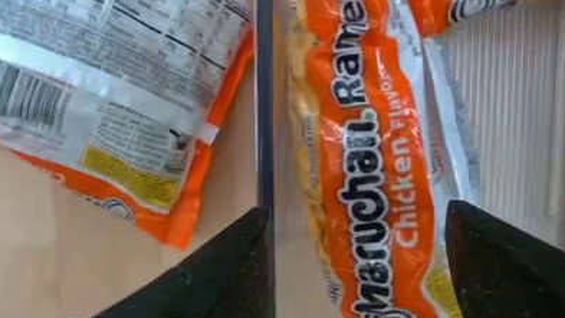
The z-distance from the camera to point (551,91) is 20 centimetres.
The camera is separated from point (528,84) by 20 centimetres.
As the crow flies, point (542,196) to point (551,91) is 5 centimetres.
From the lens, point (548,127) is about 20 centimetres away.
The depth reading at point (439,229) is 11 centimetres.
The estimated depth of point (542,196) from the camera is 21 centimetres.
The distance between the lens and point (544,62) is 20 centimetres.
